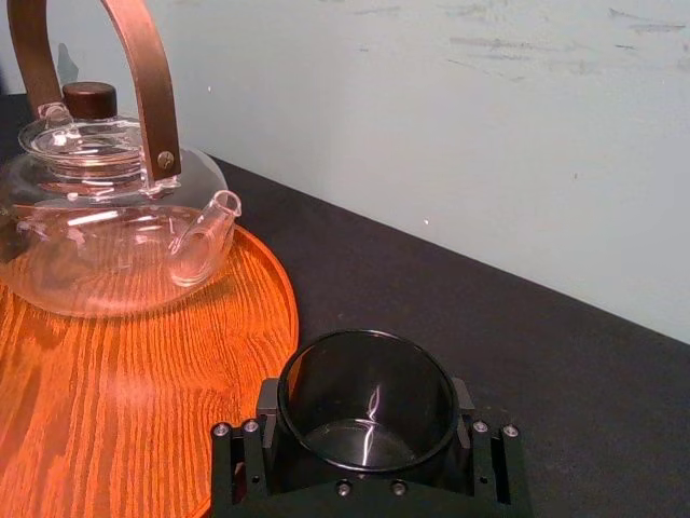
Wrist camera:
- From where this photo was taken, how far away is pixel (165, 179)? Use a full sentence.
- Seen from the camera, pixel (165, 179) lies at a depth of 23.5 centimeters.
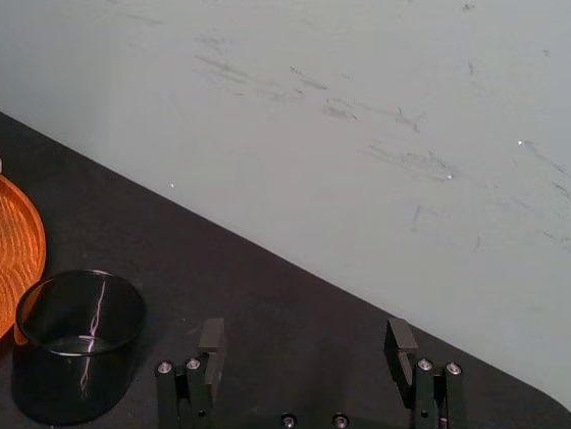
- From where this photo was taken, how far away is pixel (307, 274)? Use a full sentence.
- Seen from the camera, pixel (307, 274) lies at a depth of 44.6 centimeters.
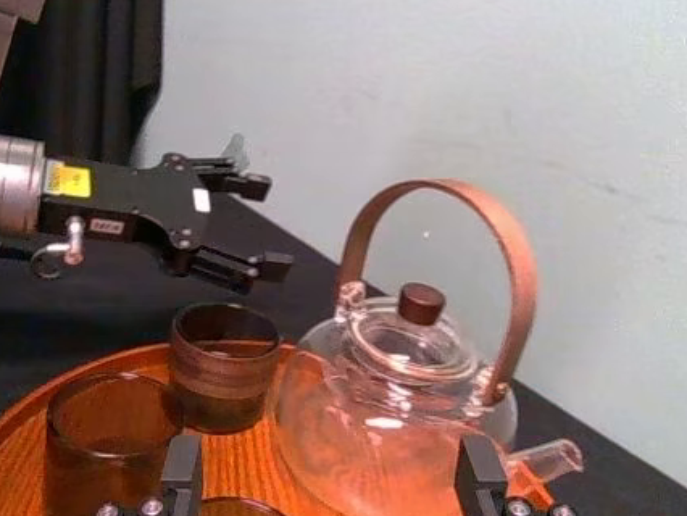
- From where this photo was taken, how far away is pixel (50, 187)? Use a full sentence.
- Seen from the camera, pixel (50, 187) lies at a depth of 36.3 centimeters.
